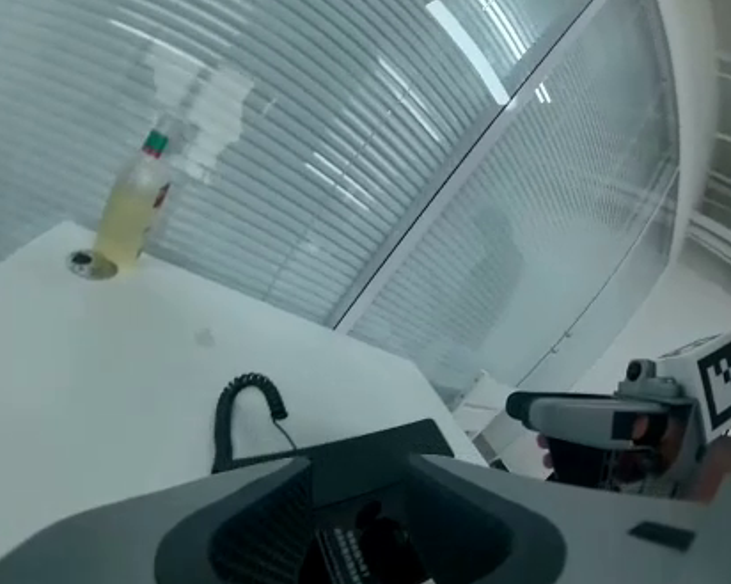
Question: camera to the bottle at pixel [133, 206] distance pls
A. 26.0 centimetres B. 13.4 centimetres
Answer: A. 26.0 centimetres

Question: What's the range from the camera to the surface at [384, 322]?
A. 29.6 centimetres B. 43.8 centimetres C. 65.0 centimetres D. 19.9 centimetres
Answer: C. 65.0 centimetres

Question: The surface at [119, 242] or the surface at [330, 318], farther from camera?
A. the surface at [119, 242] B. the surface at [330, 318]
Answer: B. the surface at [330, 318]

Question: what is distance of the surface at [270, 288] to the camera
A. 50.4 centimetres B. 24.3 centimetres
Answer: A. 50.4 centimetres

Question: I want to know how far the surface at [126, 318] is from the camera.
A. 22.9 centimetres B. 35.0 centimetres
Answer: A. 22.9 centimetres

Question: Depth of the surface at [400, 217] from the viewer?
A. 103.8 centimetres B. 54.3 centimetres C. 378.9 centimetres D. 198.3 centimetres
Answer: B. 54.3 centimetres

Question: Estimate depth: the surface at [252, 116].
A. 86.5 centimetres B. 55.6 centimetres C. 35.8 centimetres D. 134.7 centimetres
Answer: C. 35.8 centimetres

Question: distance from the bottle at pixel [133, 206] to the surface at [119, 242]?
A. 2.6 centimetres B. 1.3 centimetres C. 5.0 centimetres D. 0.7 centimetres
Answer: C. 5.0 centimetres

